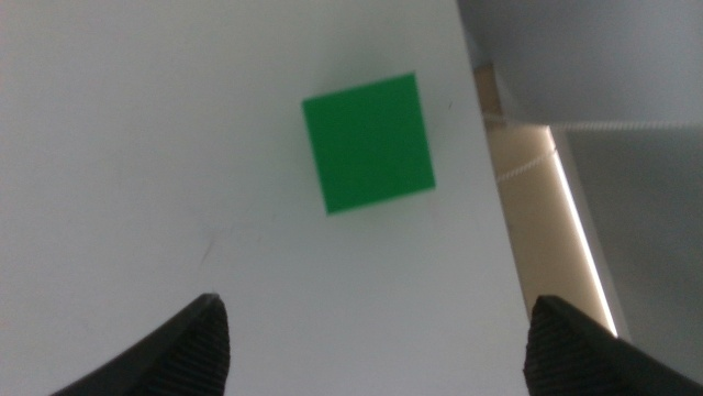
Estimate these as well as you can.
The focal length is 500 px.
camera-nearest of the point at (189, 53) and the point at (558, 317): point at (558, 317)
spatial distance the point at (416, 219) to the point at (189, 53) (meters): 0.145
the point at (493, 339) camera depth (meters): 0.283
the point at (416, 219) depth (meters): 0.269
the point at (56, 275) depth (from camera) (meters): 0.264
